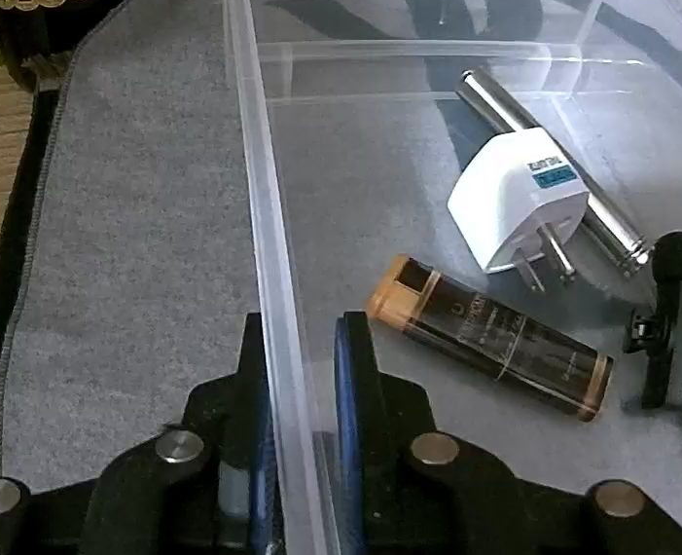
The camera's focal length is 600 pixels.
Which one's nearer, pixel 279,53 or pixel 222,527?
Looks like pixel 222,527.
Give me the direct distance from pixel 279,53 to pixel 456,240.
Straight line: 97 mm.
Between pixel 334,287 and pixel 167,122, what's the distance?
94 mm
